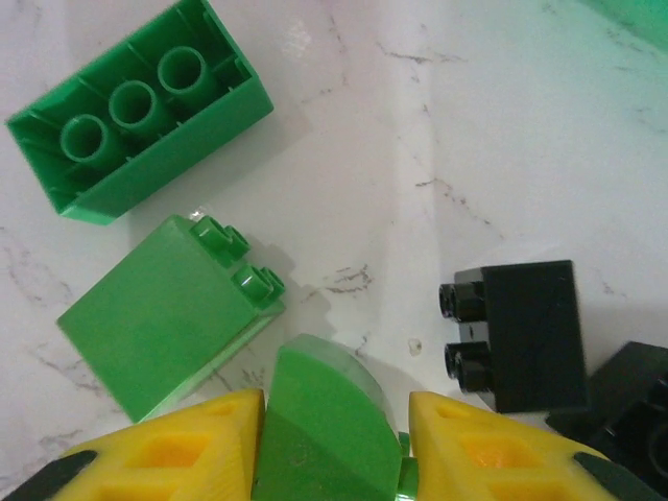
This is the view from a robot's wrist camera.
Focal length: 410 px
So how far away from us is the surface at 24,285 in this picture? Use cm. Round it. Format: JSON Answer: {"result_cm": 13}
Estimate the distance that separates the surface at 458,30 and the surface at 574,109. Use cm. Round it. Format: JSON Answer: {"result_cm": 4}
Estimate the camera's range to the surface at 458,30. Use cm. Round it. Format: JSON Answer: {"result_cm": 12}
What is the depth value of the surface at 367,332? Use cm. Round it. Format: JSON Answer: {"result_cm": 12}
